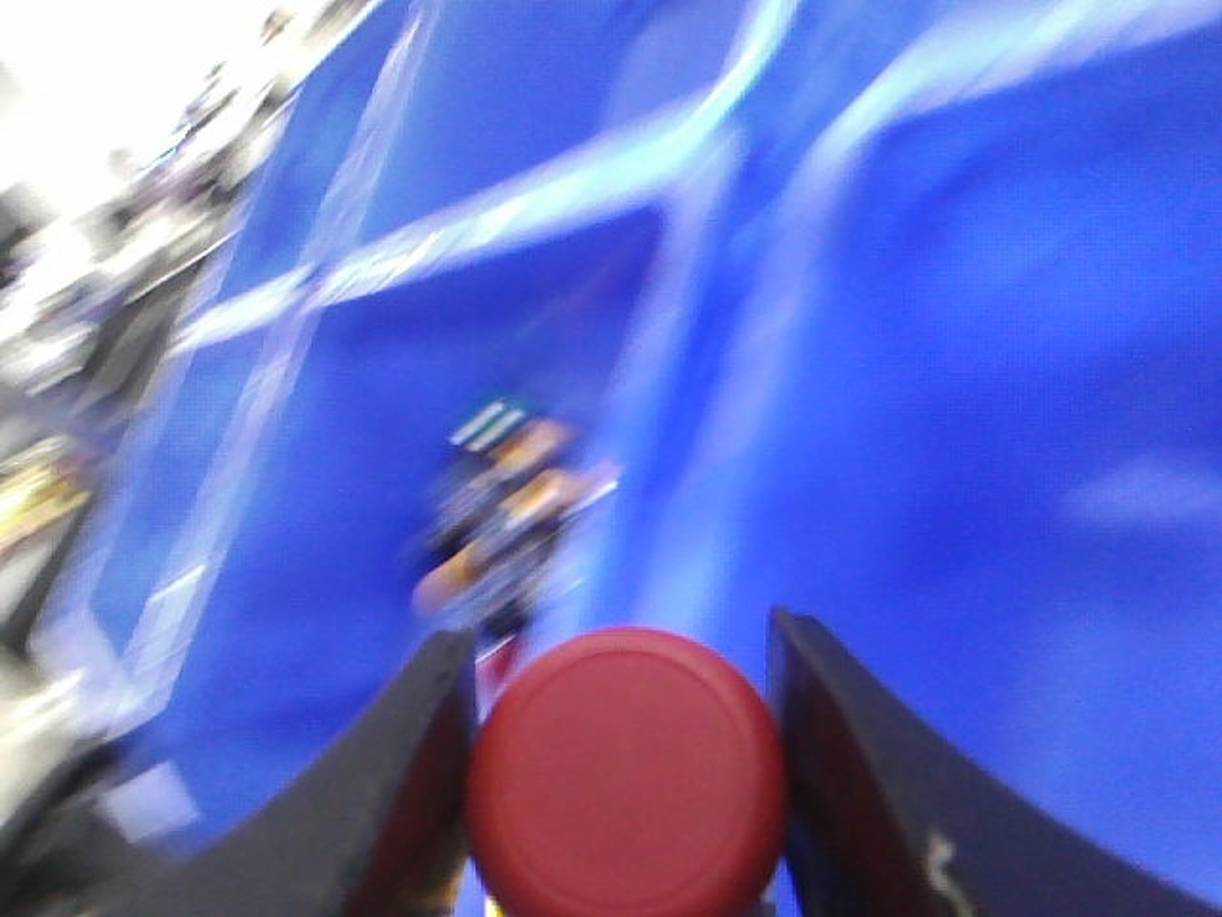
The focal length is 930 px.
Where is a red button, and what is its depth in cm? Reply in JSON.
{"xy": [625, 793], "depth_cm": 9.4}
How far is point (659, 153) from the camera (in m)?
0.316
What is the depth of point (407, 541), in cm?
63.0
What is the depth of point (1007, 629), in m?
0.295
